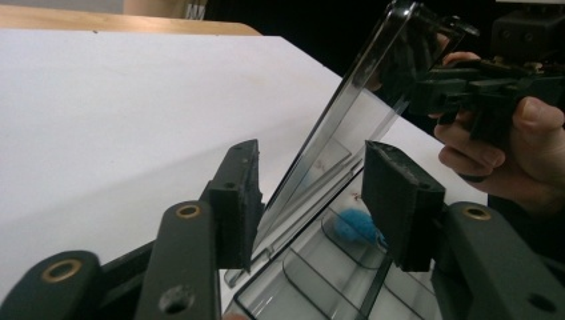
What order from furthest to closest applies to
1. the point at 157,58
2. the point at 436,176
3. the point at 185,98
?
the point at 436,176 → the point at 157,58 → the point at 185,98

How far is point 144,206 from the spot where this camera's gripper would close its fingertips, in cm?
13.7

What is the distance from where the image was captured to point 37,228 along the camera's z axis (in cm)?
15.9

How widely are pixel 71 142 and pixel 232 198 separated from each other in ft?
0.65

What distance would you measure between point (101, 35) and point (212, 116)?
17.8cm

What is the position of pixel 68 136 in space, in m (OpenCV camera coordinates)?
(-0.160, -0.018, 0.214)

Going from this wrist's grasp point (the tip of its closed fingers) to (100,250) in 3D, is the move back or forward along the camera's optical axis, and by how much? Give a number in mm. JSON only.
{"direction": "forward", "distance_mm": 52}

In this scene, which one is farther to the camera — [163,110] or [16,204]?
[163,110]

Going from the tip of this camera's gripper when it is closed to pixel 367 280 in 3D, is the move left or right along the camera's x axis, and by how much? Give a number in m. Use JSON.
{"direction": "right", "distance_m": 0.055}

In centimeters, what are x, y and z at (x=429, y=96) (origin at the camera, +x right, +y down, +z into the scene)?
(10.1, -4.4, 19.8)

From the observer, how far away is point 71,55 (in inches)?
11.42

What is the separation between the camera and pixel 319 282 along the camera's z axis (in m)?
0.20

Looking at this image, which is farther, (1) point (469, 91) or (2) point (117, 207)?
(1) point (469, 91)

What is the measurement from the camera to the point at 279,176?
0.28m

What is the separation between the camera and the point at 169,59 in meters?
0.37

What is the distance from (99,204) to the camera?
183 mm

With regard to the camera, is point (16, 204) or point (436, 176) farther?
point (436, 176)

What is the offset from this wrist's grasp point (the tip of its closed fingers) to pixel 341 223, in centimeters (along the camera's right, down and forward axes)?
(3.8, 4.9, 12.2)

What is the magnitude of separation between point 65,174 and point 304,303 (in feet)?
0.59

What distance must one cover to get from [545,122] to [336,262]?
7.06 inches

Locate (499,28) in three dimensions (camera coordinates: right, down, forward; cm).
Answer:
(17.4, -10.6, 23.0)

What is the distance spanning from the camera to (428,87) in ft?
0.65

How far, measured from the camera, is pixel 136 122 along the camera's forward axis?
25.5 cm

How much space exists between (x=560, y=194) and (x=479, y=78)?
0.415 feet

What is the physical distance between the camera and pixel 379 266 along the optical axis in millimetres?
237

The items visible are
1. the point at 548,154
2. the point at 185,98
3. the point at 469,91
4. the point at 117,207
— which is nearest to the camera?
the point at 117,207

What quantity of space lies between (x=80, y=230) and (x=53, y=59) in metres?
0.20
